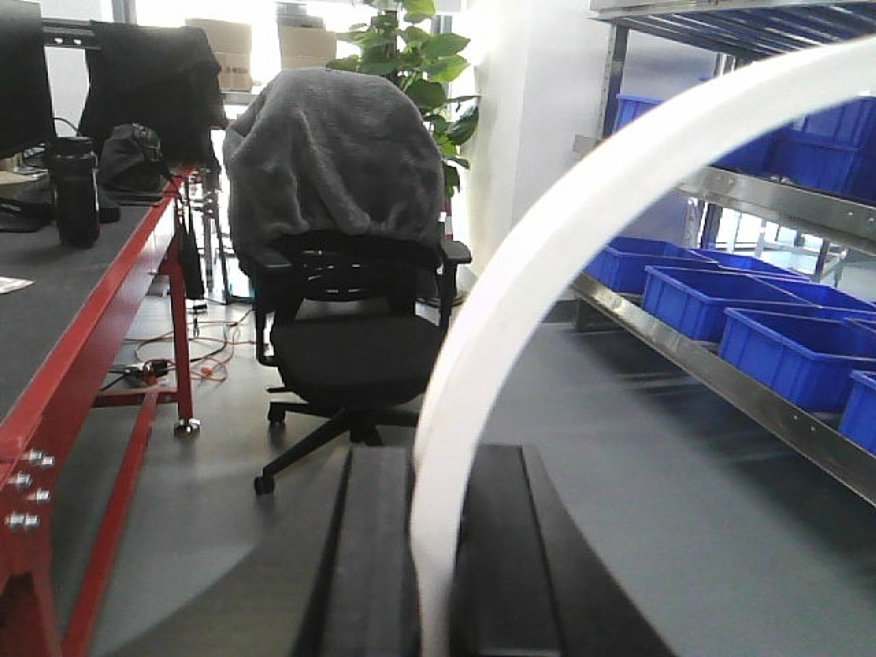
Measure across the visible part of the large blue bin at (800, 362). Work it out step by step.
Actual size: about 39.0 cm
Edges: (718, 351), (853, 370)
Size in the image = sqrt((853 - 718)^2 + (370 - 351)^2) = 136 px
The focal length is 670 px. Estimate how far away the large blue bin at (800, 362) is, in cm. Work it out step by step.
Depth = focal length * actual size / size in the image = 670 * 39.0 / 136 = 192.1 cm
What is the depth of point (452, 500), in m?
0.087
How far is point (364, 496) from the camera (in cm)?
9.2
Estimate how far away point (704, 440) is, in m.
2.377
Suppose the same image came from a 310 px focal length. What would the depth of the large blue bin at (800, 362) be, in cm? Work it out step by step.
Depth = focal length * actual size / size in the image = 310 * 39.0 / 136 = 88.9 cm
